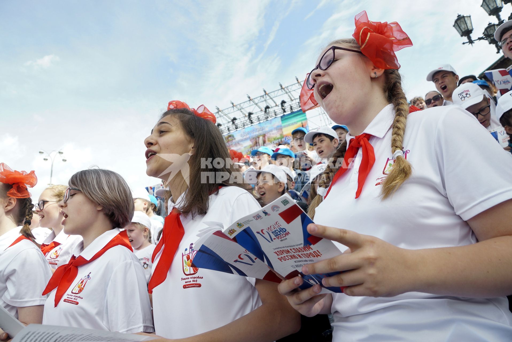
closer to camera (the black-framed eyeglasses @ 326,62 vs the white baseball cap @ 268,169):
black-framed eyeglasses
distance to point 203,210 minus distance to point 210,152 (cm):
-18.4
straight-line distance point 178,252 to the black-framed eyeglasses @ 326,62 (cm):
55.2
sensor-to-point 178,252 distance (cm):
93.9
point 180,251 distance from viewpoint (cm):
93.7
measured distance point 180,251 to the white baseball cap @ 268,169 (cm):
164.6
